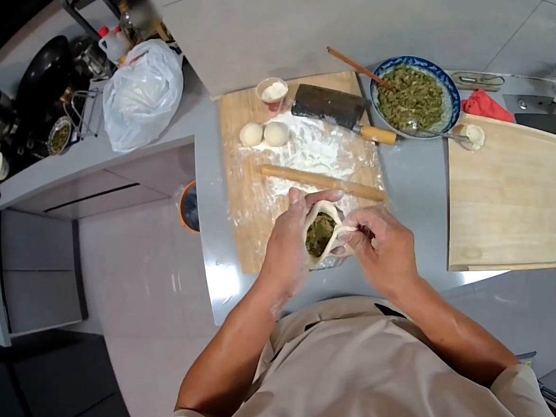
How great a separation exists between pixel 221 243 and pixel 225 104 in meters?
0.35

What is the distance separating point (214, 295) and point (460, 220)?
2.043ft

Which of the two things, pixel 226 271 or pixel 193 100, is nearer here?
pixel 226 271

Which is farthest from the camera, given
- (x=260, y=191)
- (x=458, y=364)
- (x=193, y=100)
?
(x=193, y=100)

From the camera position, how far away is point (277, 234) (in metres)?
0.34

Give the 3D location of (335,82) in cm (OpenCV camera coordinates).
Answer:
(13.5, -32.0, 67.8)

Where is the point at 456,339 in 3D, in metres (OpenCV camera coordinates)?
(0.232, 0.179, 0.308)

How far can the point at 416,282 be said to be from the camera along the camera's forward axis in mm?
331

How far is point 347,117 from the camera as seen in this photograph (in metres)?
0.65

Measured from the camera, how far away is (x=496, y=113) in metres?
0.61

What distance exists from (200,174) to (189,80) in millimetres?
288

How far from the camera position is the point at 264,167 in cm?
66.0

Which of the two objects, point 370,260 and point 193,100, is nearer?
point 370,260

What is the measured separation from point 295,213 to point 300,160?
35.9 centimetres

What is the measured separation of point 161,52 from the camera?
0.66 m

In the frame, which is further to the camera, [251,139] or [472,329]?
[251,139]

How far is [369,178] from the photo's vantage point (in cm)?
63.2

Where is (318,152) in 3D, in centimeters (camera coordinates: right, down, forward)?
(9.3, -12.9, 66.4)

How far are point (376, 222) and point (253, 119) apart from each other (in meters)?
0.47

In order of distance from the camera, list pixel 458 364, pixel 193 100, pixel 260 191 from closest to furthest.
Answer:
pixel 458 364
pixel 260 191
pixel 193 100

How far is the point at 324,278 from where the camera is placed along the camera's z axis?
0.64 meters

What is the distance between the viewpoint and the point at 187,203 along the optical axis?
122.6 centimetres

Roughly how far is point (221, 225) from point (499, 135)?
0.77m
